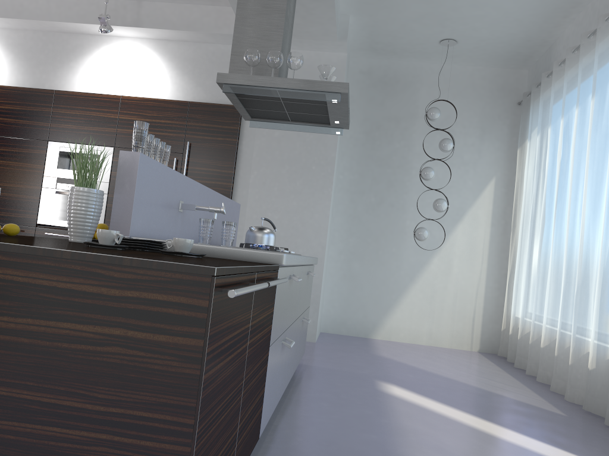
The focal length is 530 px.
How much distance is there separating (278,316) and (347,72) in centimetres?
456

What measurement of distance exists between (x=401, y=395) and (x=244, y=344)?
2.36 m

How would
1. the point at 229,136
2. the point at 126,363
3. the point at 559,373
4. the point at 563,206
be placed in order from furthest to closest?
1. the point at 229,136
2. the point at 563,206
3. the point at 559,373
4. the point at 126,363

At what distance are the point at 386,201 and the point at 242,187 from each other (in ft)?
6.10

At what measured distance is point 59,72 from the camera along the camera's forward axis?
6.15 metres

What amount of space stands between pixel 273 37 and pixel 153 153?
1.70m

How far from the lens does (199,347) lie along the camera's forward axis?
4.13 feet

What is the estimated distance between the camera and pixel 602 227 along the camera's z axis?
13.1 ft

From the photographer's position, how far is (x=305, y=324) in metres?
4.28

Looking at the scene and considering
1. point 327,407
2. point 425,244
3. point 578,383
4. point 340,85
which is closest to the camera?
point 327,407

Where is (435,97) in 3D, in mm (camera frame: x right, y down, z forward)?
(1640, -1632, 6594)

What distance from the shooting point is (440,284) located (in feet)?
21.1

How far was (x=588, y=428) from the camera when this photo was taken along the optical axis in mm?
3430

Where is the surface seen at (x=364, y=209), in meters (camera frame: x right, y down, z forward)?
(0.75, -0.23, 6.59)

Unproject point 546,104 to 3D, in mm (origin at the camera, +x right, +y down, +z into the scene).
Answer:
(2519, -1289, 5481)

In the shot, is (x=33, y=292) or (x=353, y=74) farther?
(x=353, y=74)

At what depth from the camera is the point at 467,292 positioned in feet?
21.0

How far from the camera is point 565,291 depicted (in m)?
4.44

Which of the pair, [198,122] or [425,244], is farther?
[425,244]

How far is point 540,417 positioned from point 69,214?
3.21 meters

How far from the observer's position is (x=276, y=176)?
583cm

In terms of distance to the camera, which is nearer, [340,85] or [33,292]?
[33,292]

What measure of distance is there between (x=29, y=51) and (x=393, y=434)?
5933 mm
